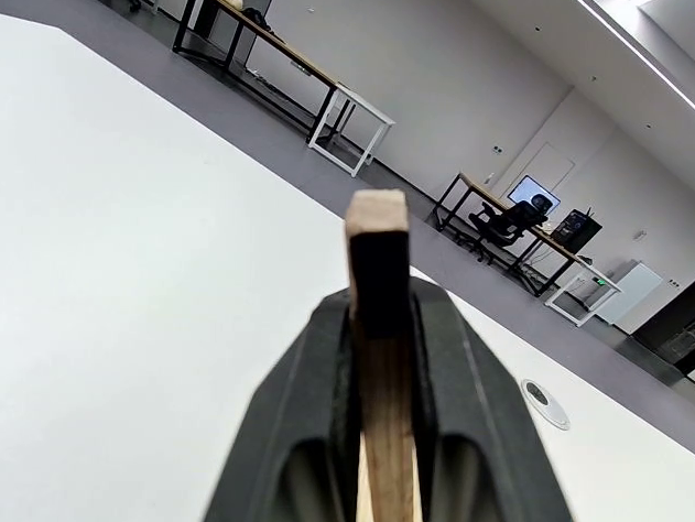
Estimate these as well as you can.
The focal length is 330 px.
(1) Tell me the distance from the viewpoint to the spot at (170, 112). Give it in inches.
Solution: 18.6
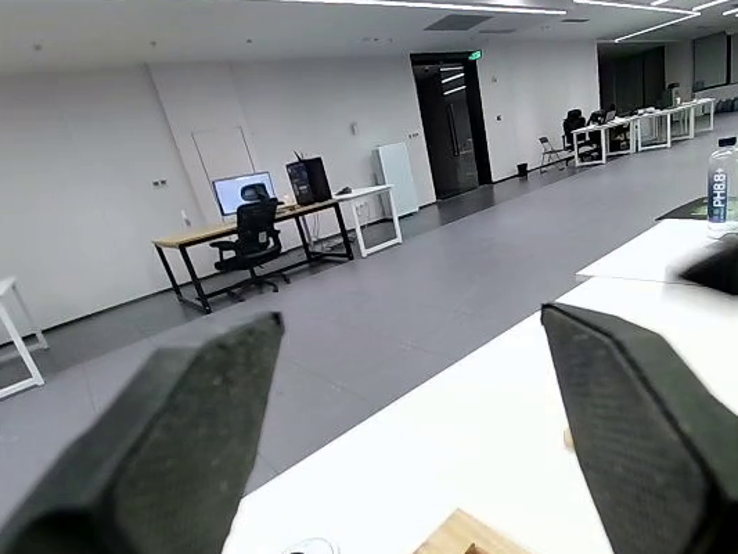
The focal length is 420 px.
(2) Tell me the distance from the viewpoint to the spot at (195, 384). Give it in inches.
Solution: 2.6
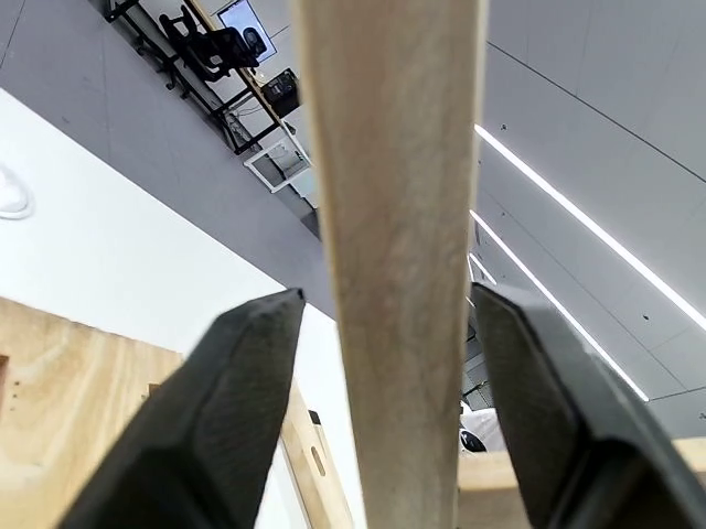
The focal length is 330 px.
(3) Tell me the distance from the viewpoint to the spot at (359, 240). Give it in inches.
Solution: 2.6
